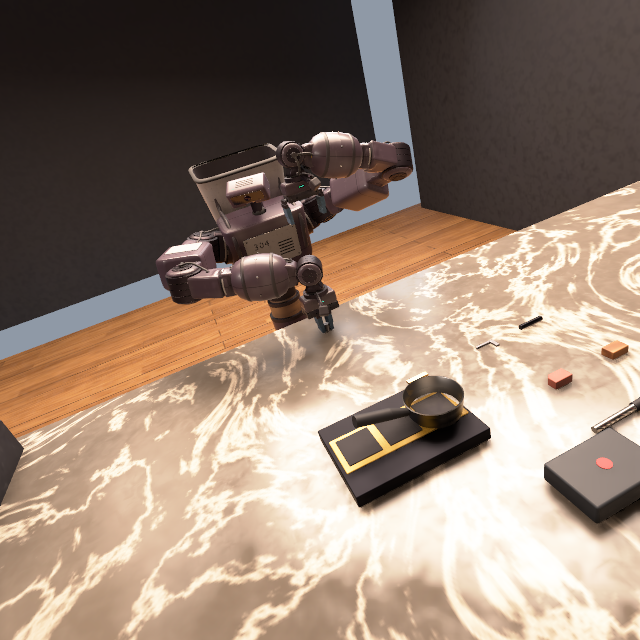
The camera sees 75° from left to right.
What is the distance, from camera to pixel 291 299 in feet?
5.711

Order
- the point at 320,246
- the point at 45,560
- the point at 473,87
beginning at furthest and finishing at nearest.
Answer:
the point at 320,246, the point at 473,87, the point at 45,560

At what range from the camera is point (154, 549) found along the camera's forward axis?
0.706 m

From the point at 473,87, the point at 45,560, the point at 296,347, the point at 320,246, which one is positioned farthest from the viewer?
the point at 320,246

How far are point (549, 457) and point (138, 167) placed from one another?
5.719m

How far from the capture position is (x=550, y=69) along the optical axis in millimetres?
3036

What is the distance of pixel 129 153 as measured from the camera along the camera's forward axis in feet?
16.981

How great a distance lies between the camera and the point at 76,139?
493.8cm

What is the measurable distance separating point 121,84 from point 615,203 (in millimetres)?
5342

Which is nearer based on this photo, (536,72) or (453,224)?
(536,72)

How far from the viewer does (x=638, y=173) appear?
2749 millimetres

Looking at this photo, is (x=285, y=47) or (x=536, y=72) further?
(x=285, y=47)

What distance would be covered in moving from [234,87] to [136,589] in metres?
5.801

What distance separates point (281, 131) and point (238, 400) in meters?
5.443

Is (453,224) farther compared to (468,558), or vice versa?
(453,224)

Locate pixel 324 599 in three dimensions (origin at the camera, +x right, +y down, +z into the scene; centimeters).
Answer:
(0.6, 37.8, 56.7)

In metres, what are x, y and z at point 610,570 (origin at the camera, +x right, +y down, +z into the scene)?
(0.355, 0.306, 0.512)

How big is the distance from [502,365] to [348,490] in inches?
16.70

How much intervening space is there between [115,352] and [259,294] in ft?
10.945

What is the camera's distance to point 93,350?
160.61 inches

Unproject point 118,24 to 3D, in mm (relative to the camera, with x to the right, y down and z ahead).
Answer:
(-2254, -3305, 4685)

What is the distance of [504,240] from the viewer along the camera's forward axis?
4.670ft

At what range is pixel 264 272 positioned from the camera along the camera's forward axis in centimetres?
106.8
